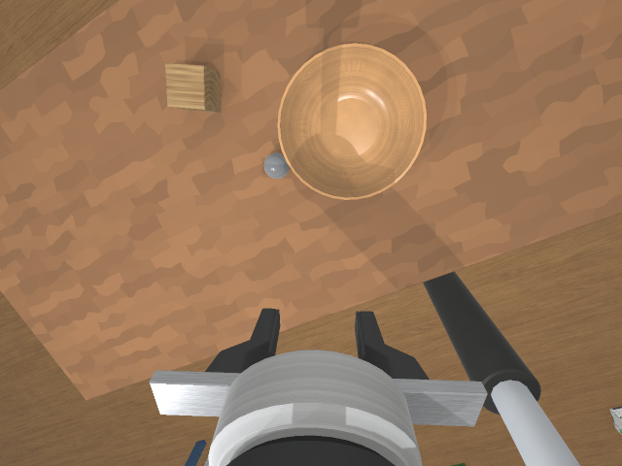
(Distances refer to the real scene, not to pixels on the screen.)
The estimated distance from the point at (298, 80) to the point at (498, 120) is 25 centimeters.
The camera depth at the cube at (192, 87) is 37 centimeters.
The camera depth at the bowl at (352, 121) is 40 centimeters.
